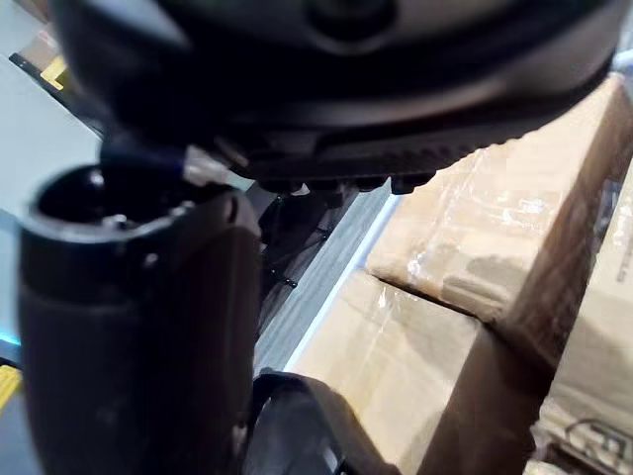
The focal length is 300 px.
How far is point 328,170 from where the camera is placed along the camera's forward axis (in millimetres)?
72

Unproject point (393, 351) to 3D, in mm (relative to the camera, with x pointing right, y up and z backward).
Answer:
(57, -89, -245)

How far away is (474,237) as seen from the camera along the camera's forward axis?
25.3 cm

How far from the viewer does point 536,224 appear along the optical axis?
0.725 ft

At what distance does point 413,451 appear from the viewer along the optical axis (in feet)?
0.632

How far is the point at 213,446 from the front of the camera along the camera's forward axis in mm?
61

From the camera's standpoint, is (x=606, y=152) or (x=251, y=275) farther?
(x=606, y=152)

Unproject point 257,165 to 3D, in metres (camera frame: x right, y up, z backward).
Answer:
(-0.015, 0.017, -0.068)

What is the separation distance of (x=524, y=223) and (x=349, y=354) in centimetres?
18.1

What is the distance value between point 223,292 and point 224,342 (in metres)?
0.010

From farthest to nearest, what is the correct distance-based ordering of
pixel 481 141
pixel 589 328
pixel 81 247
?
1. pixel 589 328
2. pixel 481 141
3. pixel 81 247

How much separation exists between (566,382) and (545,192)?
0.134m

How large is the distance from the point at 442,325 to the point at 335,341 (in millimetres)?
111

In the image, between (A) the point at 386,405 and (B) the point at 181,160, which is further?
(A) the point at 386,405

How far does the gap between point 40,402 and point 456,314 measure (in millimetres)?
230

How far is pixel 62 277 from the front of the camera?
41mm

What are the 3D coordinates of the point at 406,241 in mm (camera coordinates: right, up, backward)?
(85, 1, -304)

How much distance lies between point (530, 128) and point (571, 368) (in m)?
0.190

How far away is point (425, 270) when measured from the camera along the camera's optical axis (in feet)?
0.879

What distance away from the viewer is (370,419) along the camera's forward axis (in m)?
0.227

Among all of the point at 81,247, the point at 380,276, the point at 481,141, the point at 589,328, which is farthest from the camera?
the point at 380,276

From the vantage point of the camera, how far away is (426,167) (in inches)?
2.98

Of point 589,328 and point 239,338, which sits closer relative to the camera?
point 239,338
